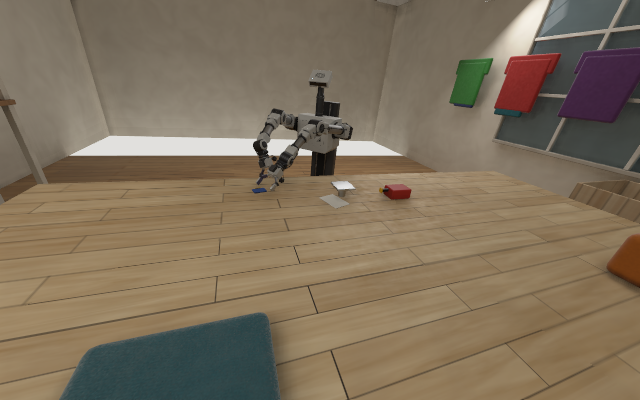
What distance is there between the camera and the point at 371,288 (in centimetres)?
73.0

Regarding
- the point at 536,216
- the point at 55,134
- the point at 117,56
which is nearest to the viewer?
the point at 536,216

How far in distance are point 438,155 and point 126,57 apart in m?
6.268

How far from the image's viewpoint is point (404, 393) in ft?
1.583

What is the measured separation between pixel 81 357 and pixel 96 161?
431.7 cm

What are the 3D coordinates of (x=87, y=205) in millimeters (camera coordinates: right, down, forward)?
(-991, 23, 1007)

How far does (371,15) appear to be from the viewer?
543.5 centimetres

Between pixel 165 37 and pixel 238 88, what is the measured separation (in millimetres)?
1496

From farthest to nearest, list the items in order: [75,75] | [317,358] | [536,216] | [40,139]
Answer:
[75,75] > [40,139] > [536,216] > [317,358]

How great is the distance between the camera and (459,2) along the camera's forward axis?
4038mm

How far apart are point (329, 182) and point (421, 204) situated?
55.5 cm

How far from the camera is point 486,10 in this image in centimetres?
362.2

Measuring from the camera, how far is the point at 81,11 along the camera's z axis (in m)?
4.038

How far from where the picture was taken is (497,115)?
356.2cm

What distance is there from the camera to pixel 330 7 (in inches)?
201.62

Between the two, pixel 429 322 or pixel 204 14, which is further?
pixel 204 14

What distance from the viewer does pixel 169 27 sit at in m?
4.468

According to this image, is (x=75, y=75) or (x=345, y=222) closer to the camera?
(x=345, y=222)

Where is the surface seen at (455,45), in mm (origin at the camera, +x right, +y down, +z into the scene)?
(2386, -2720, 4159)

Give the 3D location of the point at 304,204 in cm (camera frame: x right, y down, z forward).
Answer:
(-7.8, 2.3, 119.5)

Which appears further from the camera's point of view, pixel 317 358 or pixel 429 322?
pixel 429 322

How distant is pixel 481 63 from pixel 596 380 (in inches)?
169.96

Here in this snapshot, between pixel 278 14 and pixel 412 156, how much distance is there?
4.137 m
